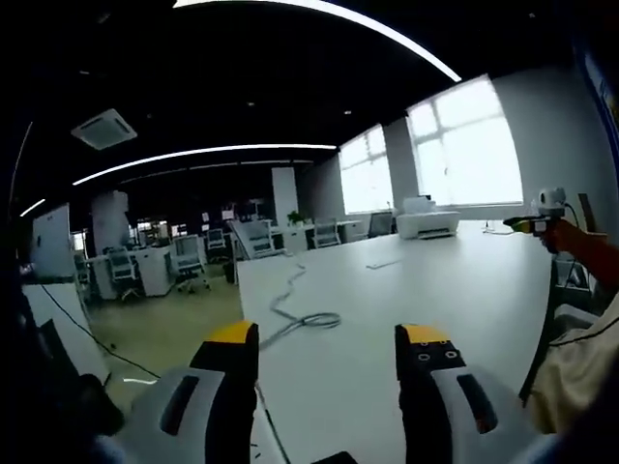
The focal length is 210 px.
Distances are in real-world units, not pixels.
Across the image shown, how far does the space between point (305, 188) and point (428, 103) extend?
4.38 meters

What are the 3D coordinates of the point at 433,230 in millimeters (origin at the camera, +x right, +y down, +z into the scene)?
(714, -10, 1181)

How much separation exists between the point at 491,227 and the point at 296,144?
4.02 meters

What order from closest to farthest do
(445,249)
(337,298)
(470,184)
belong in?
(337,298)
(445,249)
(470,184)

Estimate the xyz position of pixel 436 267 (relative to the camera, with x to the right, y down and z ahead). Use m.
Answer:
(0.374, 0.117, 0.591)

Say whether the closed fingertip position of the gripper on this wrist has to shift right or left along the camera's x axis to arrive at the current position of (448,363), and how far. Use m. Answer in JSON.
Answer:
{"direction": "right", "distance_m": 0.055}

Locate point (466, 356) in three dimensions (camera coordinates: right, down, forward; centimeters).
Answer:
(19.3, 16.7, 18.3)

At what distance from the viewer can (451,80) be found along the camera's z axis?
185.6 cm

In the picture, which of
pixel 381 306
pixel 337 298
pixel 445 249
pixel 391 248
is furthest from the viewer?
pixel 391 248

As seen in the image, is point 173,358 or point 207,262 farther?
point 207,262

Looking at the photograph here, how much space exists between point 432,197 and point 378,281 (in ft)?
9.25

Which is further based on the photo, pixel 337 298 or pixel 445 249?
pixel 445 249

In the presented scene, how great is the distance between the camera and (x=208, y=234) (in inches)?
182.57

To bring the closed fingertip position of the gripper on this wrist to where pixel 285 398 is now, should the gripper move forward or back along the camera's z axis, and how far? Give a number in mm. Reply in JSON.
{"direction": "forward", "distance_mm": 49}

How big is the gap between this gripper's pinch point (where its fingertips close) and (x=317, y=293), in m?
0.41

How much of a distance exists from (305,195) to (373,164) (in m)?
2.75

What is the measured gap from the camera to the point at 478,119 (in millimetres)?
1803

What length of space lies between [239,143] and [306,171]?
106.88 inches

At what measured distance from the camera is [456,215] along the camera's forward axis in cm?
112.7

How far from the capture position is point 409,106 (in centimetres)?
272.2

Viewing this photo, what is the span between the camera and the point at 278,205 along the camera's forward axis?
5376 mm

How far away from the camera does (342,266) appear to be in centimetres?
77.9

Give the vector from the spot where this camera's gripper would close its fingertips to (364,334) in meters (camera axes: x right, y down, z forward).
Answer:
(0.070, 0.121, 0.179)

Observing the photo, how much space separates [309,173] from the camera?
234.23 inches

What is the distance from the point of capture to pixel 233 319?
1.84 m

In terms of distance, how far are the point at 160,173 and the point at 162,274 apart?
294.7 cm

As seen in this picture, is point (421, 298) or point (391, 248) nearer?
point (421, 298)
